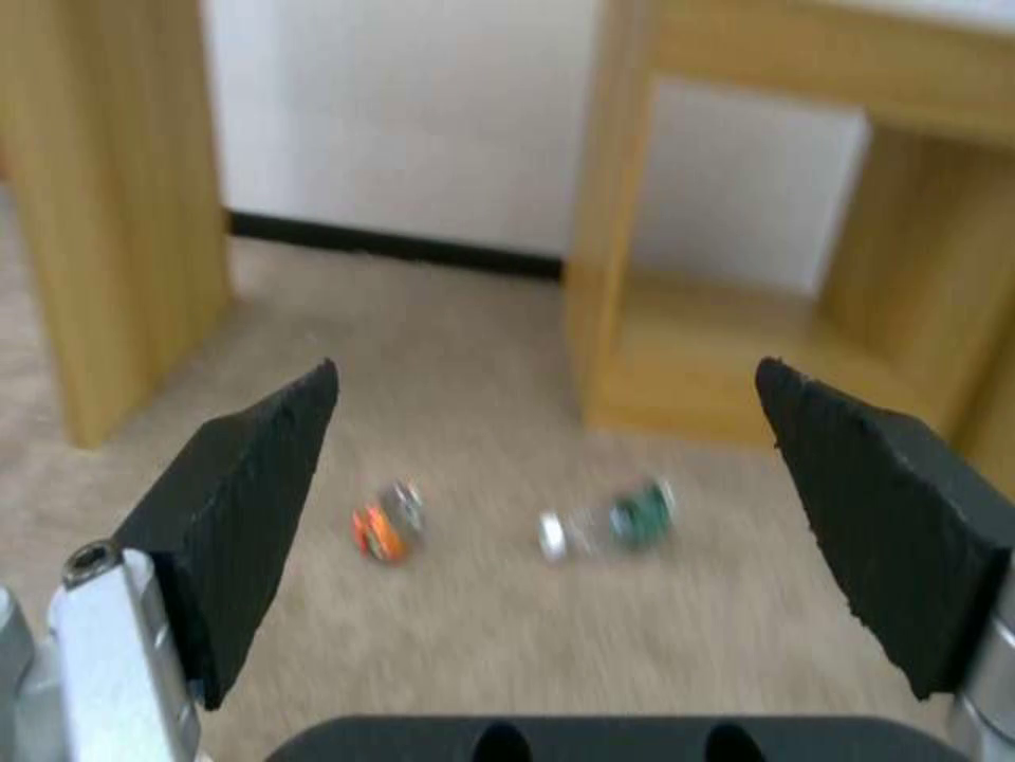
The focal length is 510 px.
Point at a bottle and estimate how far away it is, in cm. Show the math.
Position in the image: (640, 516)
Endpoints: (542, 547), (675, 506)
Size in the image = √((675 − 542)² + (547 − 506)²) = 139 px
Real size ≈ 15.9 cm
Depth = focal length × real size / size in the image = 510 × 15.9 / 139 = 58.3 cm
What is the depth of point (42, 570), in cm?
49.8
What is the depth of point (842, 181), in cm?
112.9
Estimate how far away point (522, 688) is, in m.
0.47
